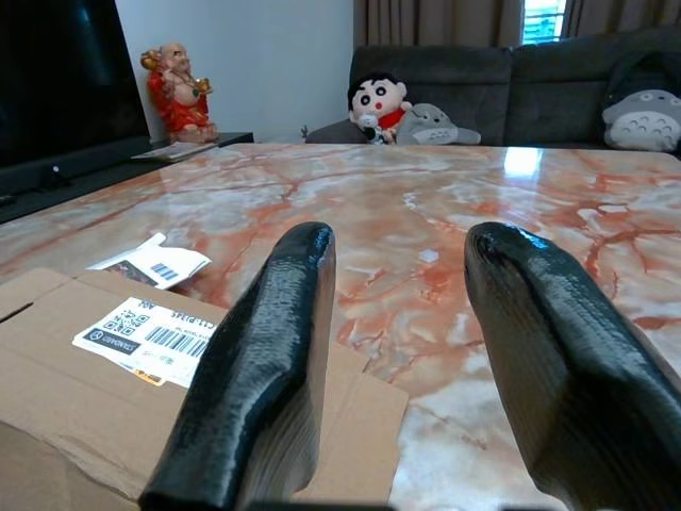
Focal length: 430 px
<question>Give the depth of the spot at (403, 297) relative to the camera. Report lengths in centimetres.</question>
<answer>Roughly 34.9 centimetres from the viewpoint.</answer>
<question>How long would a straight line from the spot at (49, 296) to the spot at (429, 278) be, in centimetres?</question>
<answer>Around 29.1 centimetres, point to point.</answer>
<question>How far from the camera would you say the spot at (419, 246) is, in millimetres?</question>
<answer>433 millimetres, roughly.</answer>
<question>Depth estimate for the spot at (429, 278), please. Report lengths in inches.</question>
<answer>The depth is 14.7 inches.</answer>
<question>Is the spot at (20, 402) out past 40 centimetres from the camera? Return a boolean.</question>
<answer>false</answer>
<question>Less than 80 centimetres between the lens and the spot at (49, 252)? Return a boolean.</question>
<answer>true</answer>
